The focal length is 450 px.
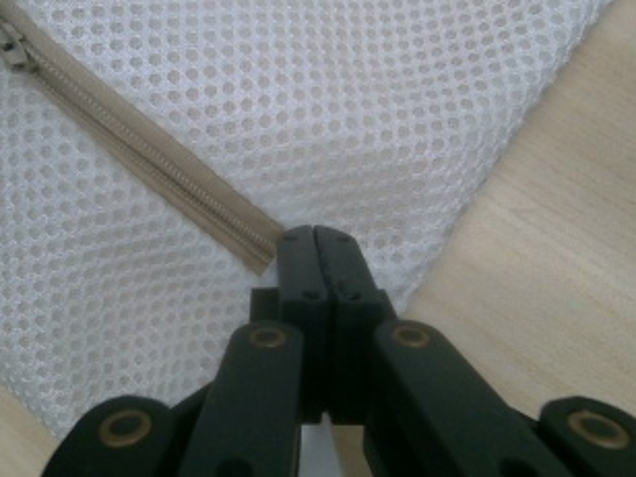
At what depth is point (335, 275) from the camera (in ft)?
0.24

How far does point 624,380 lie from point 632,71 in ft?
0.25

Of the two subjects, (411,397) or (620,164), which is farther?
(620,164)

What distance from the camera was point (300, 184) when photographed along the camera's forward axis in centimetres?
10.7

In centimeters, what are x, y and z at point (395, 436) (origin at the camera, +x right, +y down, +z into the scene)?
(1.0, 2.5, 5.8)

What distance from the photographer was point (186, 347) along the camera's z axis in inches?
4.02

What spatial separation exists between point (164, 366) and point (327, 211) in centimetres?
5.3

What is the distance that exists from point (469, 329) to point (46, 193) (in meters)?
0.11

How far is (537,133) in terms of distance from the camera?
0.12m

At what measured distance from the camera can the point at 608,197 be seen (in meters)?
0.12

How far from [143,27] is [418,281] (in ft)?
0.31

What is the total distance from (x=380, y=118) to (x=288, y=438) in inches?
3.38

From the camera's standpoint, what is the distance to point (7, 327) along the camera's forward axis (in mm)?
108

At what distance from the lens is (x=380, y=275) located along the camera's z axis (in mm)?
103

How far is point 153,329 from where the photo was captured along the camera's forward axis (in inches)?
4.32

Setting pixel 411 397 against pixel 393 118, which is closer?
pixel 411 397

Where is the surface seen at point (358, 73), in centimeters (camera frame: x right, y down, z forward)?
(1.0, -4.2, 11.5)

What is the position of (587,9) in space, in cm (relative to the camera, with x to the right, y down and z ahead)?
(6.4, -5.5, 11.3)

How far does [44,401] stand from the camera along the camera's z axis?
0.11 metres

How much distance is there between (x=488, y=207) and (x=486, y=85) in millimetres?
30
